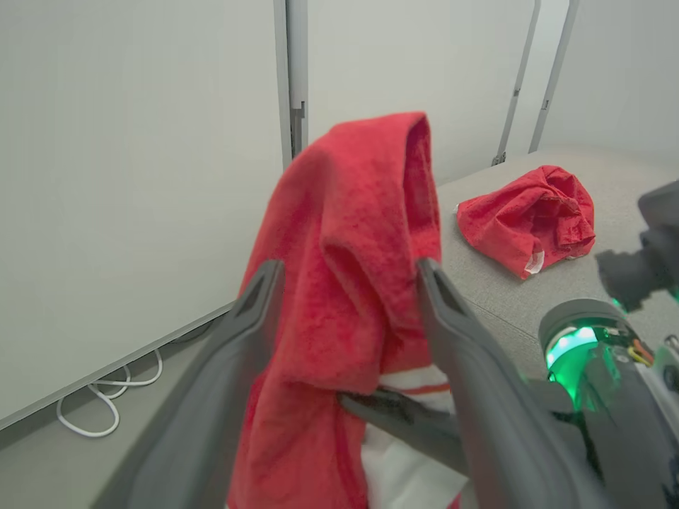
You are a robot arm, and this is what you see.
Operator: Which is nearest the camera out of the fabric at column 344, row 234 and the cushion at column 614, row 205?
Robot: It looks like the fabric is nearer.
